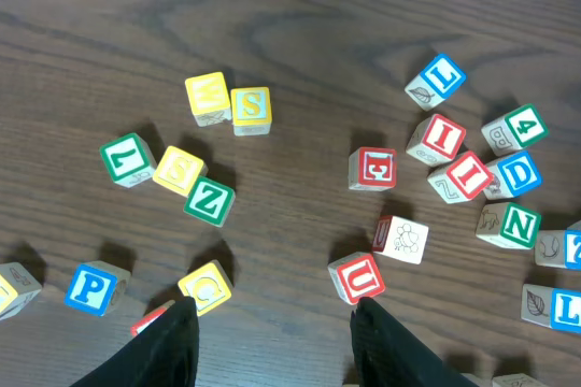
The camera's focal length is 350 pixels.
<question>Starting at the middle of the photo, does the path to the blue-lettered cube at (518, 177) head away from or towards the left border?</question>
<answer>Away from</answer>
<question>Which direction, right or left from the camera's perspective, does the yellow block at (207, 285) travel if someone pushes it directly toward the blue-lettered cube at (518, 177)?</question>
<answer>Right</answer>
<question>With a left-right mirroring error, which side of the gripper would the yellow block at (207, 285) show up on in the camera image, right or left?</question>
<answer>Right</answer>
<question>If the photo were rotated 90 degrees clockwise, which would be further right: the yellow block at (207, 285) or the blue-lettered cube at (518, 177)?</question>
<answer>The blue-lettered cube</answer>
